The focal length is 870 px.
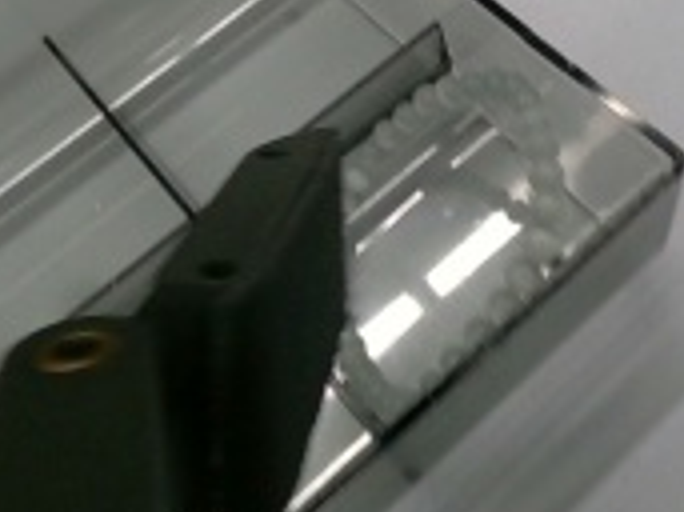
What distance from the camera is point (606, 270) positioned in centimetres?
13.4

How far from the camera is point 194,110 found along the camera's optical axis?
205 mm

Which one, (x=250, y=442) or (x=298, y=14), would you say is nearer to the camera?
(x=250, y=442)

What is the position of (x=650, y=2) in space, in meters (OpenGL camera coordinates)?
(0.071, 0.058, -0.188)

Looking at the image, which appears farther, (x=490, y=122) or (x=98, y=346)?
(x=490, y=122)

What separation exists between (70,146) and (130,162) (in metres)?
0.015

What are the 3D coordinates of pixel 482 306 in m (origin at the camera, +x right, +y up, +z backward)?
(0.028, -0.010, -0.168)

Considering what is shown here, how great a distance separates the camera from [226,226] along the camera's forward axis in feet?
0.282

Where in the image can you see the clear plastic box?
(150, 170)

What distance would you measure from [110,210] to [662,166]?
4.79 inches

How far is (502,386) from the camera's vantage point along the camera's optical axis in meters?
0.145

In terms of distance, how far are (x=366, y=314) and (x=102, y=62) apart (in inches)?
3.56

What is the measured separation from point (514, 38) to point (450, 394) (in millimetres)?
62

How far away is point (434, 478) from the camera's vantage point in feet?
0.528

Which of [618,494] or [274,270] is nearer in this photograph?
[274,270]

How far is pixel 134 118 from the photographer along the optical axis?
20.7cm

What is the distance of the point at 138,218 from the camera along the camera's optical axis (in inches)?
7.74

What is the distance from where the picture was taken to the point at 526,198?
0.175m
